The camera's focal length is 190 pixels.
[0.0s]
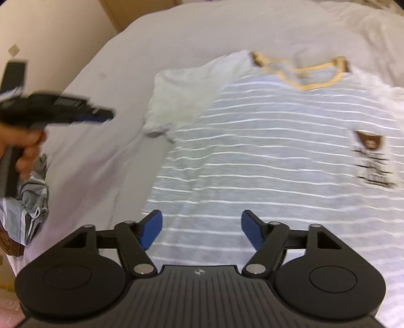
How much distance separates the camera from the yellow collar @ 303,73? It's about 31.4 centimeters away.
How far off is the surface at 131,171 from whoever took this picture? 28.5 centimeters from the camera.
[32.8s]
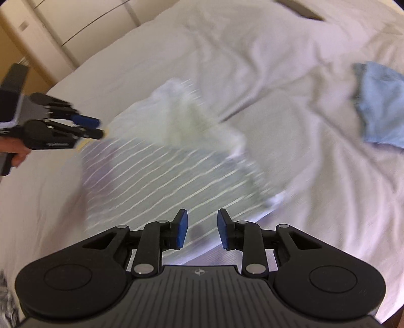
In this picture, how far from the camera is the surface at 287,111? The surface at 287,111 sits about 25.1 centimeters away.
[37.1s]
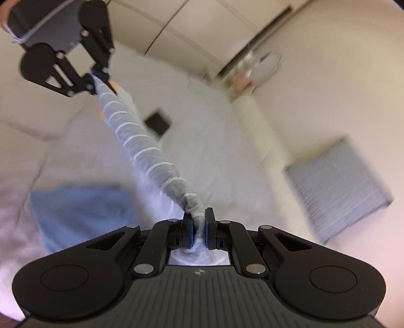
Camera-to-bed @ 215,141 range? 73.6 centimeters from the camera.
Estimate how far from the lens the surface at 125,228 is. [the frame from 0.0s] The surface at 125,228 sits about 8.5 centimeters away.
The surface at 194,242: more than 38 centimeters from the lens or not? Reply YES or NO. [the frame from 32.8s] NO
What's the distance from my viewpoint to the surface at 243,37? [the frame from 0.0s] Roughly 42.6 centimeters from the viewpoint.
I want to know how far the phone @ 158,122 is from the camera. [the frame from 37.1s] Approximately 58.1 centimeters.
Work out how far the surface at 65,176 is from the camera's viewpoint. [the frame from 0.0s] Roughly 33.4 centimeters from the viewpoint.
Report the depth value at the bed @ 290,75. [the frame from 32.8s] Roughly 28.5 centimeters.
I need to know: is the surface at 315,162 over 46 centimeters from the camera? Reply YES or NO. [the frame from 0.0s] NO
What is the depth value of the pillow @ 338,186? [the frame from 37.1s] I'd estimate 62.2 centimeters.
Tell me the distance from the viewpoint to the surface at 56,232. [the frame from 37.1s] Its depth is about 24.8 centimeters.
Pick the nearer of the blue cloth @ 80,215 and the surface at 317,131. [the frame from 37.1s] The blue cloth @ 80,215 is nearer the lens.
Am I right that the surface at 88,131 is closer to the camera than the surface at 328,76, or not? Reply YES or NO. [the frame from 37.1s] YES
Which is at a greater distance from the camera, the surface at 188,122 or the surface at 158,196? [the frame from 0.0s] The surface at 188,122, by depth.
